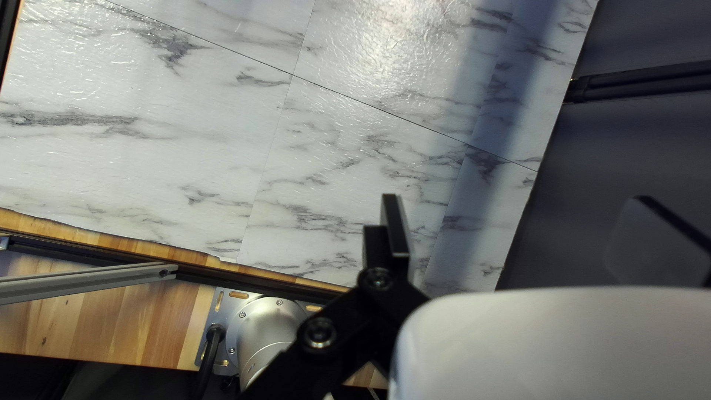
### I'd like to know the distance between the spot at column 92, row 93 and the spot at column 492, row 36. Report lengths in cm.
57.7

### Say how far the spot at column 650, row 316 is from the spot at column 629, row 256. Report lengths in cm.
7.9

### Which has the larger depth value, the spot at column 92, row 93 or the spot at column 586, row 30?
spot at column 586, row 30

